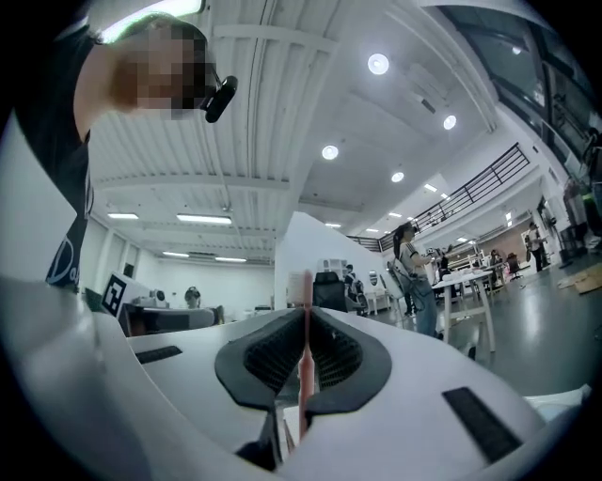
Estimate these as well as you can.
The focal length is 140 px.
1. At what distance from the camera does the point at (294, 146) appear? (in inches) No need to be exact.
Estimated at 63 inches.
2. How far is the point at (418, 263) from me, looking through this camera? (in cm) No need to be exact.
Maybe 135 centimetres.
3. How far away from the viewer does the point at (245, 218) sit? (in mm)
Its depth is about 3213 millimetres.
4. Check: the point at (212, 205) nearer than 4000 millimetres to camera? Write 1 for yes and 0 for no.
1
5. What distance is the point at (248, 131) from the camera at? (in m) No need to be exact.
Looks like 1.39 metres.
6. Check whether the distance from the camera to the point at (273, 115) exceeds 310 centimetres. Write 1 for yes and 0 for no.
0
